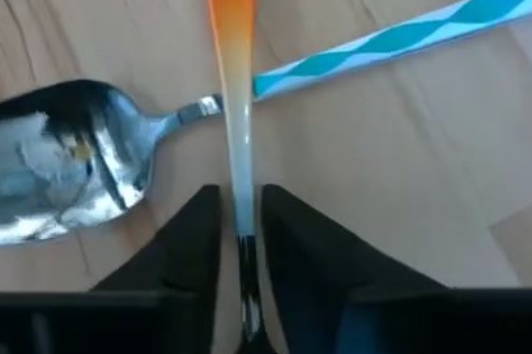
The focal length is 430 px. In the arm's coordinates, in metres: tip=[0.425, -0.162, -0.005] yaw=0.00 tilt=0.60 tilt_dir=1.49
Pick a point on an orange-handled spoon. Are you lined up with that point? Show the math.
Orange-handled spoon: pixel (224, 48)
Where the gripper would land, going straight down: (244, 205)
Offset right in the image ≈ -0.006 m
Offset up in the image ≈ 0.038 m
Image right, in the arm's axes = (cos(yaw), sin(yaw)) = (cos(0.00), sin(0.00)) = (1.000, 0.000)
Image up, in the arm's axes = (-sin(yaw), cos(yaw)) = (0.000, 1.000)
Move = offset right × image right + offset up × image up = -0.006 × (1.000, 0.000) + 0.038 × (0.000, 1.000) = (-0.006, 0.038) m
Target = tip + move = (0.425, -0.162) + (-0.006, 0.038) = (0.419, -0.124) m
Distance to move = √((-0.006)² + 0.038²) = 0.038 m
Lined up (within 0.02 m)? 0.038 ≥ 0.02, so no
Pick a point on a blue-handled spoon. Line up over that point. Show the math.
Blue-handled spoon: pixel (216, 107)
Where the gripper would land, going straight down: (244, 205)
Offset right in the image ≈ -0.008 m
Offset up in the image ≈ 0.023 m
Image right, in the arm's axes = (cos(yaw), sin(yaw)) = (cos(0.00), sin(0.00)) = (1.000, 0.000)
Image up, in the arm's axes = (-sin(yaw), cos(yaw)) = (0.000, 1.000)
Move = offset right × image right + offset up × image up = -0.008 × (1.000, 0.000) + 0.023 × (0.000, 1.000) = (-0.008, 0.023) m
Target = tip + move = (0.425, -0.162) + (-0.008, 0.023) = (0.417, -0.139) m
Distance to move = √((-0.008)² + 0.023²) = 0.024 m
Lined up to begin with (within 0.02 m)? 0.024 ≥ 0.02, so no
